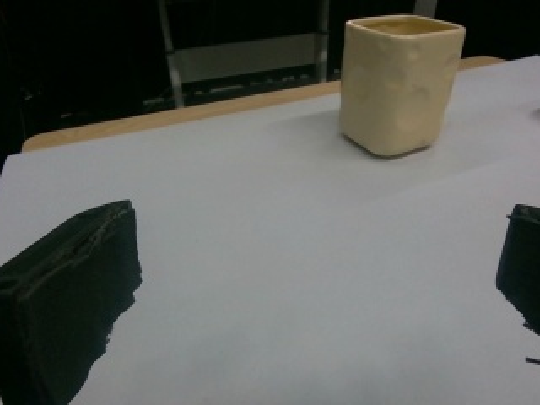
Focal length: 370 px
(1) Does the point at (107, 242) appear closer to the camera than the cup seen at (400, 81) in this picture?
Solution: Yep.
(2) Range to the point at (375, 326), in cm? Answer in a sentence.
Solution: From the lens, the point at (375, 326) is about 20.1 centimetres away.
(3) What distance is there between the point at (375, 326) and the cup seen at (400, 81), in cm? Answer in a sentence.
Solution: distance from the point at (375, 326) to the cup seen at (400, 81) is roughly 20.1 centimetres
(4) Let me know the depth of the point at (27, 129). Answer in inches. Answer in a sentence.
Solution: The camera sees the point at (27, 129) at a depth of 52.2 inches.
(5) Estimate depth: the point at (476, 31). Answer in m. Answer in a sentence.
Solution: The z-distance from the camera to the point at (476, 31) is 1.171 metres.
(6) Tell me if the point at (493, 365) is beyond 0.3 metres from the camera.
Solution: Nope.
